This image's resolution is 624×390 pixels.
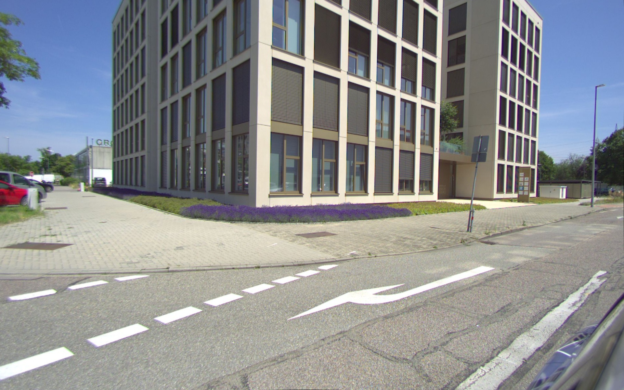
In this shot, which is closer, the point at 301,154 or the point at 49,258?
the point at 49,258

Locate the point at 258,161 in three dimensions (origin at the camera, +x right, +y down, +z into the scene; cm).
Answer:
(-236, -138, 1540)

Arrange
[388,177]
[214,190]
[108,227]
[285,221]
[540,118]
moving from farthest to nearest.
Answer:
[540,118], [388,177], [214,190], [285,221], [108,227]

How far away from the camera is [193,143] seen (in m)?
21.6

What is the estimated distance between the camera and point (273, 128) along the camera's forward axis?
16.0 metres

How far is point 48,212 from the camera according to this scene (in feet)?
47.4

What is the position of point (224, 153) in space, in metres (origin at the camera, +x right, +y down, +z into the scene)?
(-4.59, -2.00, 17.82)

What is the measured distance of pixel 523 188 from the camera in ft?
107

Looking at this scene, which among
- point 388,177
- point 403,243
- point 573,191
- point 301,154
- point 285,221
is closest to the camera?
point 403,243

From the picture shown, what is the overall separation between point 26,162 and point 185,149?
56.5 metres

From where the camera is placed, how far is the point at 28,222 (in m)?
10.9

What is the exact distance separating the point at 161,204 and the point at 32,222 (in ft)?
17.0

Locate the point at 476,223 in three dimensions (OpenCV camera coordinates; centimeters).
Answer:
(729, 133, 1395)

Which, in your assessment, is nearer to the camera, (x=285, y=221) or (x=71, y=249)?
(x=71, y=249)

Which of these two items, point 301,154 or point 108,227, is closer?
point 108,227

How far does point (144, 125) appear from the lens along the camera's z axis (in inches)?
1242

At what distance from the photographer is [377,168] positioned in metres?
21.3

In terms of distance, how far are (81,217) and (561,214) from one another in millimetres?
25602

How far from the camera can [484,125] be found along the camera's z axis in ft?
114

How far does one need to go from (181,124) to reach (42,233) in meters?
16.1

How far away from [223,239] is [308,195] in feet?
29.4

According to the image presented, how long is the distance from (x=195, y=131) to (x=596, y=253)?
2078 centimetres

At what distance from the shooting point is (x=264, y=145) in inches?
613
